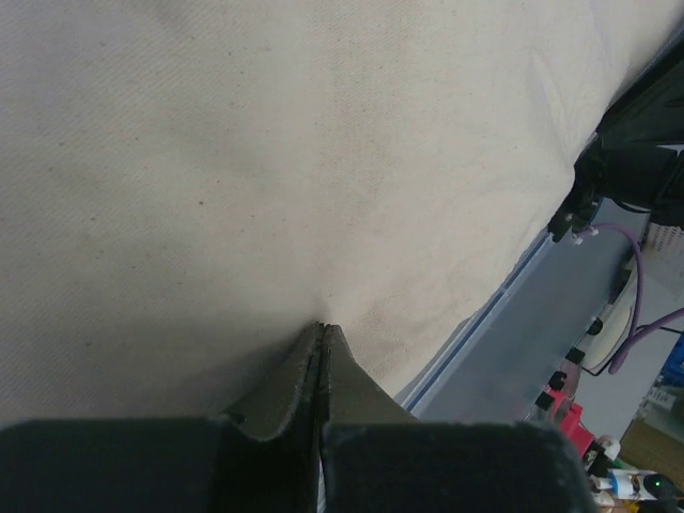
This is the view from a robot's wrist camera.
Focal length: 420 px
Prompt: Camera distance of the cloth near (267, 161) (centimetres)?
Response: The camera is 10.9 centimetres from the cloth near (267, 161).

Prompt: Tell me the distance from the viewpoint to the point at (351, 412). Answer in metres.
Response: Roughly 0.076 metres from the viewpoint.

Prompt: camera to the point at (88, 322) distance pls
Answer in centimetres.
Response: The point at (88, 322) sits about 9.5 centimetres away.

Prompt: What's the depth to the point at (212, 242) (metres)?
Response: Looks like 0.107 metres.

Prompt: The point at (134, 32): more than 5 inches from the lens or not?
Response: No.

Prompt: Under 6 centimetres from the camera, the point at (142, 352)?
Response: No.

